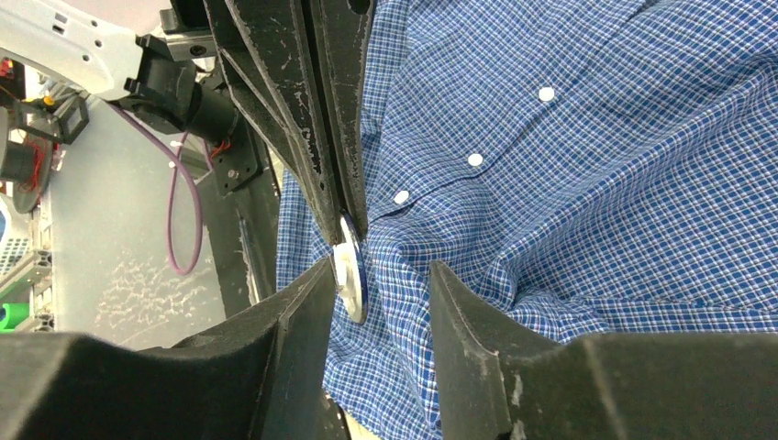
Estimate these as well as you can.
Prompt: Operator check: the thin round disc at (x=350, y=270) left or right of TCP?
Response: To bring the tool in line with the thin round disc at (x=350, y=270), nudge it left.

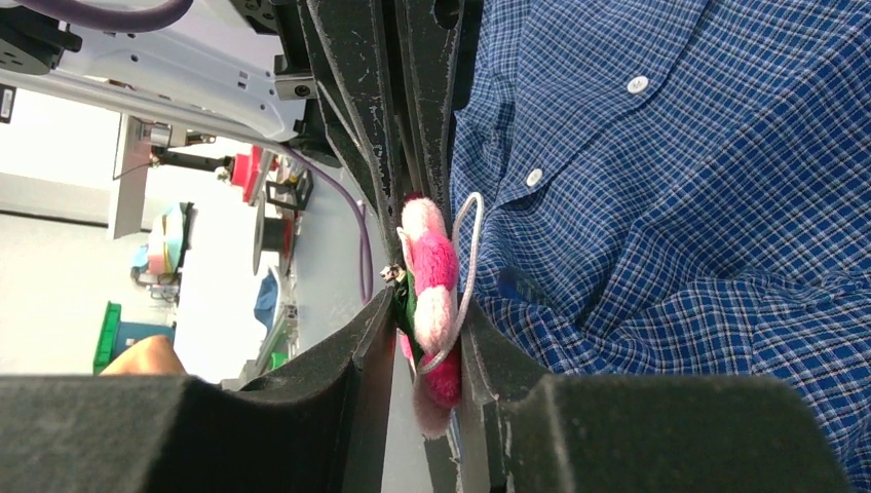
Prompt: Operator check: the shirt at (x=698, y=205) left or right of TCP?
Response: To bring the tool in line with the shirt at (x=698, y=205), nudge it right.

